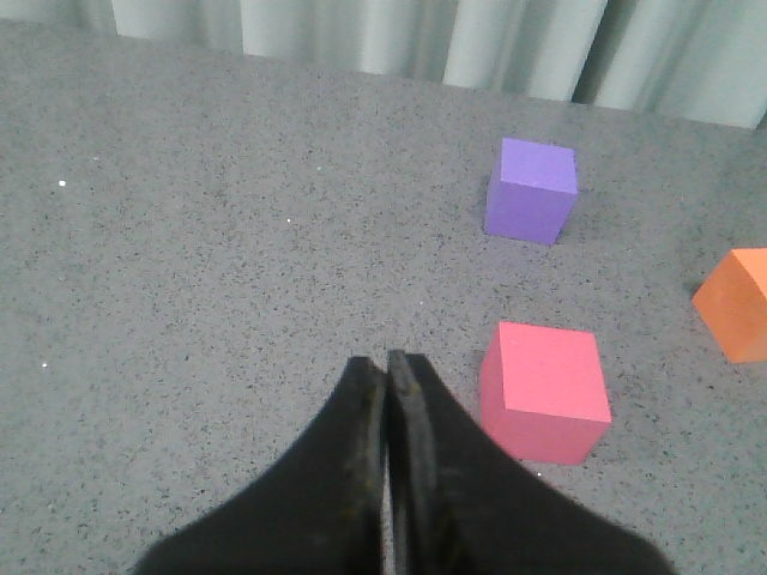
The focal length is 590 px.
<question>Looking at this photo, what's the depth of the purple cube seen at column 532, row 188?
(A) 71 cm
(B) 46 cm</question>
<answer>B</answer>
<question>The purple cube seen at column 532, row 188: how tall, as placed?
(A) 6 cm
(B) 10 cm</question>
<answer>A</answer>
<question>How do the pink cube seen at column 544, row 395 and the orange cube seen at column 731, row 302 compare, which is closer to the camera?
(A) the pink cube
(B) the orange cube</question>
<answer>A</answer>
